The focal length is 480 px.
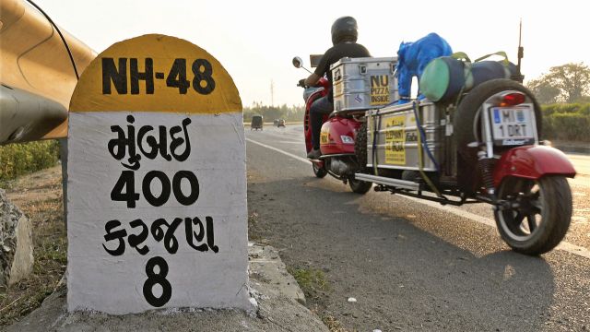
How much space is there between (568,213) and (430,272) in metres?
1.05

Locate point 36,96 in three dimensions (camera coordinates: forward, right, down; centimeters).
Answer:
(321, -171, -46)

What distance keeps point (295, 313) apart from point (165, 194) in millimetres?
855

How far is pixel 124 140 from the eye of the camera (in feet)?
7.00

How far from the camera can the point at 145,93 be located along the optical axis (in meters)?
2.15

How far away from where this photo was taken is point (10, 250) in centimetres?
257

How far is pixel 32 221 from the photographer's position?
13.9ft

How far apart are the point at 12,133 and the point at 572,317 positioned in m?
3.22

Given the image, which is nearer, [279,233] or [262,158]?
[279,233]

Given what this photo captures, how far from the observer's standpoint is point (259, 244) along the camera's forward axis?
12.6 feet

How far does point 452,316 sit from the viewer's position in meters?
2.58

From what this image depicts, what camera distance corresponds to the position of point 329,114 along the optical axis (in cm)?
725

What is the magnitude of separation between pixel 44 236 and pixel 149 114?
7.27 ft

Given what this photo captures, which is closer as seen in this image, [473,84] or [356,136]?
[473,84]

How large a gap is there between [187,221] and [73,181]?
1.69 feet

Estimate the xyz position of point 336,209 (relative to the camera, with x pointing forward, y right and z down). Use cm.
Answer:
(556, 48, 50)

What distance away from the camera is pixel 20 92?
9.61ft

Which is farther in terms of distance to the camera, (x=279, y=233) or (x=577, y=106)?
(x=577, y=106)

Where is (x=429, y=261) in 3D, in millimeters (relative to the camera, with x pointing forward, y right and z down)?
(3562, 988, 703)

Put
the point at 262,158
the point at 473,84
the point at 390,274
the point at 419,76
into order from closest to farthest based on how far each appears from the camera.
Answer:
the point at 390,274
the point at 473,84
the point at 419,76
the point at 262,158

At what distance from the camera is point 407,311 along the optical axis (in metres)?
2.66

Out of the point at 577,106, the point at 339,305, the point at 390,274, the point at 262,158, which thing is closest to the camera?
the point at 339,305

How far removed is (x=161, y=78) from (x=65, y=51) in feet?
7.43
